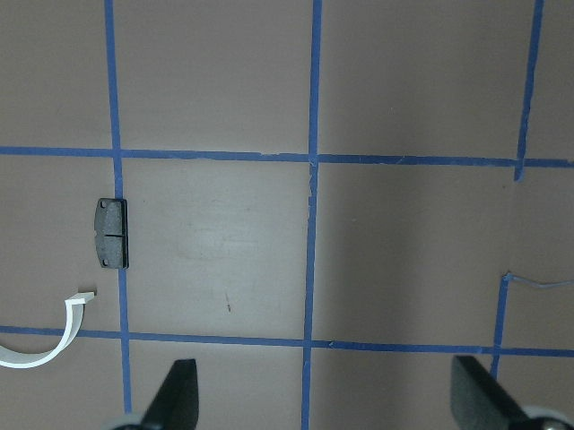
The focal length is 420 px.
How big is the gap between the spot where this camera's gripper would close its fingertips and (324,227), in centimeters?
35.3

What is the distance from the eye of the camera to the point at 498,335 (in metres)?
0.52

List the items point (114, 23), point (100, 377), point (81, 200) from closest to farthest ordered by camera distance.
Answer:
point (114, 23) → point (81, 200) → point (100, 377)

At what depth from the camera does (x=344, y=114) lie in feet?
1.59

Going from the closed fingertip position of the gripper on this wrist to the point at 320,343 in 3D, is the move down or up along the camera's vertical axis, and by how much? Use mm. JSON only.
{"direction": "down", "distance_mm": 106}

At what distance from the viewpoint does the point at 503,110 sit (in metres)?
0.48

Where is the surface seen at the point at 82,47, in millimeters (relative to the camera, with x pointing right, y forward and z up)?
(-242, 485, 198)

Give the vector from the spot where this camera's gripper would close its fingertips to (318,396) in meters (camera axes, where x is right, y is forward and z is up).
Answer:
(0.026, 0.387, -0.179)

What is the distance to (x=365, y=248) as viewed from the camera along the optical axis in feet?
1.68

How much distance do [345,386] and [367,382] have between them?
0.03 metres

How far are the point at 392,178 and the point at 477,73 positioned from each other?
0.15 metres

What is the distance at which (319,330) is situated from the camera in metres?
0.53

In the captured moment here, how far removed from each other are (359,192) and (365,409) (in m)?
0.29

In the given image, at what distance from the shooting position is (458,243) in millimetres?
505

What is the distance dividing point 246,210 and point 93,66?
24.5 cm

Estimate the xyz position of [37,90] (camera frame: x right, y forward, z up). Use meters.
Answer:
(-0.302, 0.496, 0.152)

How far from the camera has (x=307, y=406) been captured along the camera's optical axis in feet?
1.81

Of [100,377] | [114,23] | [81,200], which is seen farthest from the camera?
[100,377]

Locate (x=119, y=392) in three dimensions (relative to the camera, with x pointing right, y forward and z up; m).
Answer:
(-0.228, 0.559, -0.238)

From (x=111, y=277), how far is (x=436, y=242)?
409mm

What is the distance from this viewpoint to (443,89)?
475mm

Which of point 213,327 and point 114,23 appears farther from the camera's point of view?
point 213,327

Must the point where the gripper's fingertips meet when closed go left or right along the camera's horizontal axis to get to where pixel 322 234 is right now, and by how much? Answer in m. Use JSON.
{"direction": "right", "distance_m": 0.028}

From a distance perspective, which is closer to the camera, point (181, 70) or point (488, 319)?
point (181, 70)

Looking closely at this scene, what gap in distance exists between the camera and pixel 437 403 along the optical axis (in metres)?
0.54

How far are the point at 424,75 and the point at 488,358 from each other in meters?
0.36
